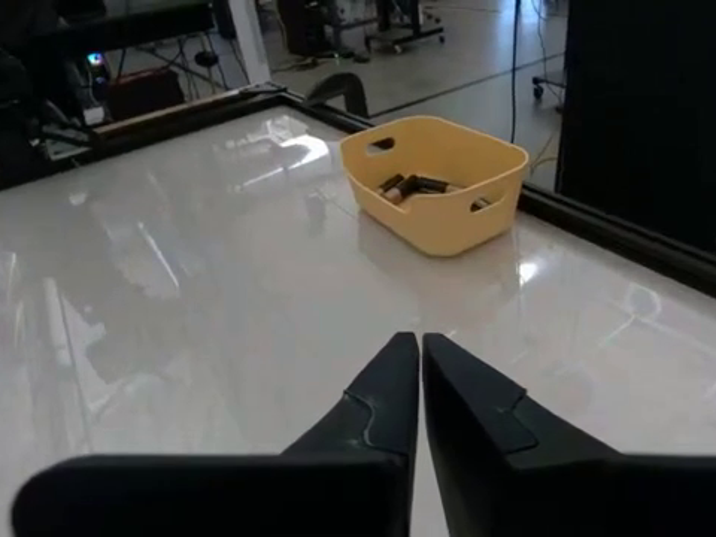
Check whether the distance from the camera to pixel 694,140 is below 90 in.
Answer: yes
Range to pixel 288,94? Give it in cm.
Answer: about 75.8 cm
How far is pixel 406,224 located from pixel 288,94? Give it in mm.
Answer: about 475 mm
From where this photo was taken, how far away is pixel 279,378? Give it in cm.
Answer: about 29.6 cm
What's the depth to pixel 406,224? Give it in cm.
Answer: about 37.3 cm
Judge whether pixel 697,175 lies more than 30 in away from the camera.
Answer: yes
